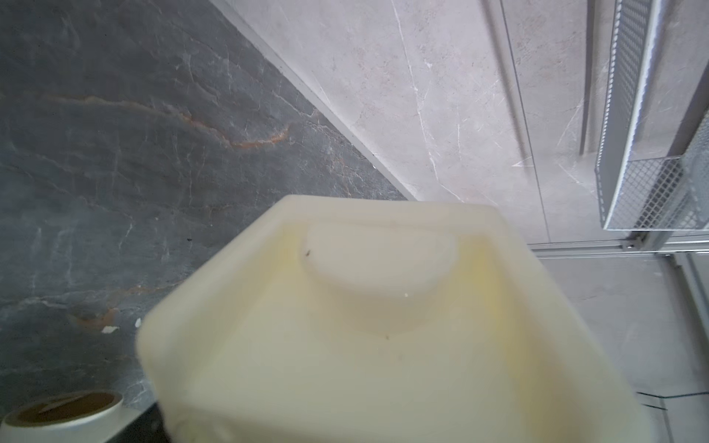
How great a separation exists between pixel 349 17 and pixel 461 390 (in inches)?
12.44

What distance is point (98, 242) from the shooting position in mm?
159

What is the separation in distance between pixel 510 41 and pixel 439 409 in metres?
0.33

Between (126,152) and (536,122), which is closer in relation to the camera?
(126,152)

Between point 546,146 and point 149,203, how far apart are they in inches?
20.19

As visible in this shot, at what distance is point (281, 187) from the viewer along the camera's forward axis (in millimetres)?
276

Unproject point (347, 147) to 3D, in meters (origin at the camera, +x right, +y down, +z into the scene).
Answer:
(-0.009, -0.092, 0.381)

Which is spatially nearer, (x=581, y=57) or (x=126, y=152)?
(x=126, y=152)

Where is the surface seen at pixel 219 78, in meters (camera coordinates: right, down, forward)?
(-0.128, -0.119, 0.236)

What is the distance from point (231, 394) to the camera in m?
0.08

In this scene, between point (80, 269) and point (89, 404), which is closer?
point (89, 404)

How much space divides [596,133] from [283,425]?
49.7cm

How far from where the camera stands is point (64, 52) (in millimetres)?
158

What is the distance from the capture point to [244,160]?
0.25m

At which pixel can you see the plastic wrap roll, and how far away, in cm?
(65,412), 11.7 cm

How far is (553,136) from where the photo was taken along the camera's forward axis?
376 mm

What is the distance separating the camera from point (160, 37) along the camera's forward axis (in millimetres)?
201

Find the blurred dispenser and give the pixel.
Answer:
[384,344]

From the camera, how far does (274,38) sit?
293mm
